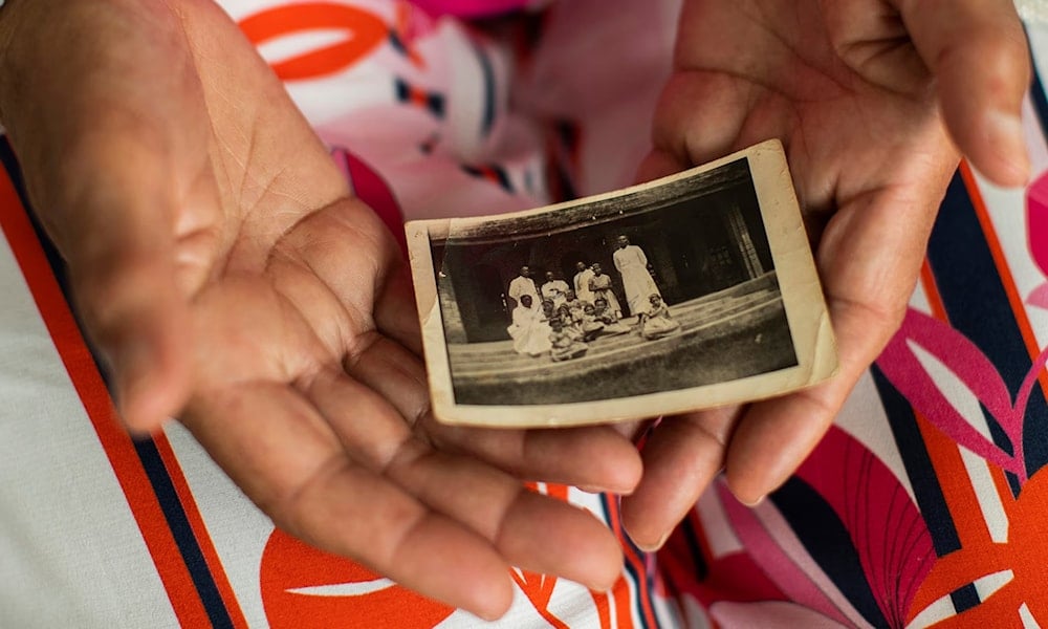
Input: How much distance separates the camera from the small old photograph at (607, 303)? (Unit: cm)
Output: It's about 27.9cm away.
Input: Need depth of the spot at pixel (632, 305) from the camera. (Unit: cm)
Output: The spot at pixel (632, 305) sits about 27.8cm away.
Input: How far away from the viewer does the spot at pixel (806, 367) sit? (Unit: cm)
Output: Approximately 26.2cm.
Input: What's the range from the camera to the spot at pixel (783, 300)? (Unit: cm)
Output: Somewhere near 27.2cm.
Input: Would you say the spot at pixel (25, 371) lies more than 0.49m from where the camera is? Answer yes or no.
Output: No
